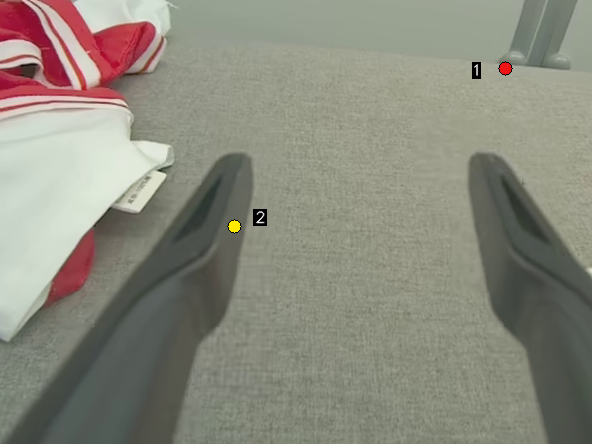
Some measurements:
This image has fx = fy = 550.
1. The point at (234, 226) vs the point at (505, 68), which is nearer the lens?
Comparing how far the point at (234, 226) and the point at (505, 68) are from the camera, the nearer is the point at (234, 226).
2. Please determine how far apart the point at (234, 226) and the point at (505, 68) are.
Taking depth into account, the point at (234, 226) and the point at (505, 68) are 40.9 cm apart.
